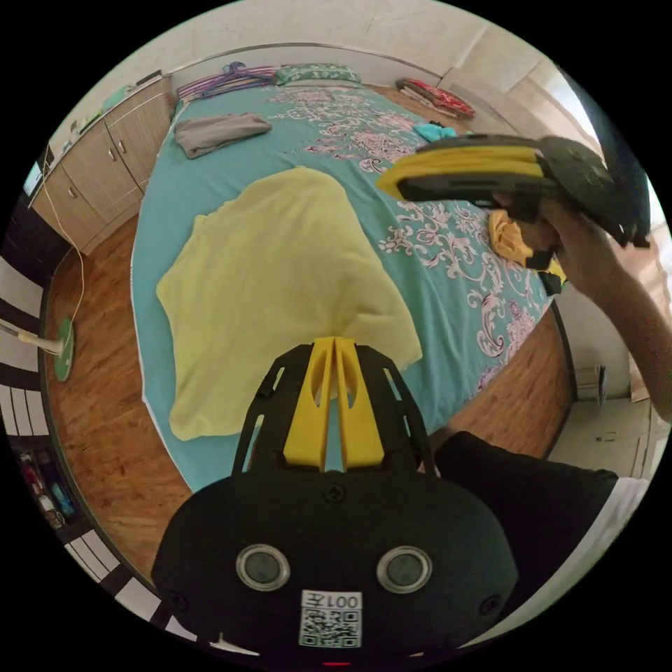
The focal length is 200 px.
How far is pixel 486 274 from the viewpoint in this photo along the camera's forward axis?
291 millimetres

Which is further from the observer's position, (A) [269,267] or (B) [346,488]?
(A) [269,267]

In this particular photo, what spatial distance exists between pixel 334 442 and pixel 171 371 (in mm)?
207

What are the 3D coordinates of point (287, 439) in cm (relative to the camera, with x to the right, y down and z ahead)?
(-2.0, 3.6, 6.7)

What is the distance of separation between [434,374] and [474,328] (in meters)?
0.107

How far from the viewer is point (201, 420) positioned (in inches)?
6.74

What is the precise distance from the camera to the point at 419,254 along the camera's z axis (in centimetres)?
27.1

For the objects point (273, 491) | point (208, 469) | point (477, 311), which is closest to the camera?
point (273, 491)

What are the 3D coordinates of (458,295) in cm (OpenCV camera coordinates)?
(17.9, -7.0, 26.4)

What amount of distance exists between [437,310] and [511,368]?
1153mm

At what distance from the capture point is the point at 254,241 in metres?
0.206

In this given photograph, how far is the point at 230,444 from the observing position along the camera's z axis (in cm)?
17.9

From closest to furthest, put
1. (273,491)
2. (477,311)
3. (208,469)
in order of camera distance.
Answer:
(273,491), (208,469), (477,311)

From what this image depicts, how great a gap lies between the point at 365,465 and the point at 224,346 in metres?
0.188

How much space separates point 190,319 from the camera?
186 mm

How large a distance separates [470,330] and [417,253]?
0.459 feet

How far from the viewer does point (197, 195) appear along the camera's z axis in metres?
0.227

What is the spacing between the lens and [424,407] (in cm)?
21.8

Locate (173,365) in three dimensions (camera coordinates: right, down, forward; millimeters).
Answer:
(-195, 28, 180)

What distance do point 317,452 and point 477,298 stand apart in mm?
328

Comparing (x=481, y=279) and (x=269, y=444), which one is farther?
(x=481, y=279)

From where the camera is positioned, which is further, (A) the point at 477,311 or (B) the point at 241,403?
(A) the point at 477,311

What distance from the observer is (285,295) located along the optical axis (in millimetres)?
200
